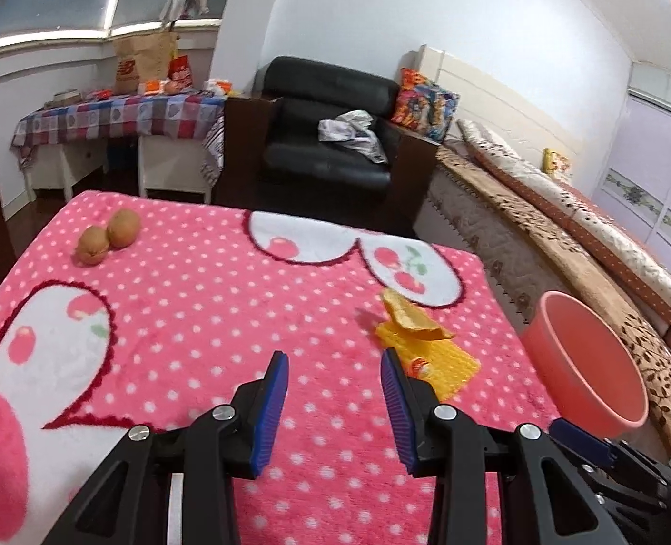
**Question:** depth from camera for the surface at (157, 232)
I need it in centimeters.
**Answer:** 25.1 centimeters

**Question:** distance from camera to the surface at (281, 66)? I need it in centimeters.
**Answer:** 131.6 centimeters

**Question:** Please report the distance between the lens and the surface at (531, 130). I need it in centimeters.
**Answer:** 162.3 centimeters

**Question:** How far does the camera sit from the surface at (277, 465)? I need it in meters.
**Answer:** 0.128 meters

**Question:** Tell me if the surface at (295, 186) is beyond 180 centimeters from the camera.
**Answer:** No

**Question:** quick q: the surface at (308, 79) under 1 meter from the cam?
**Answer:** No

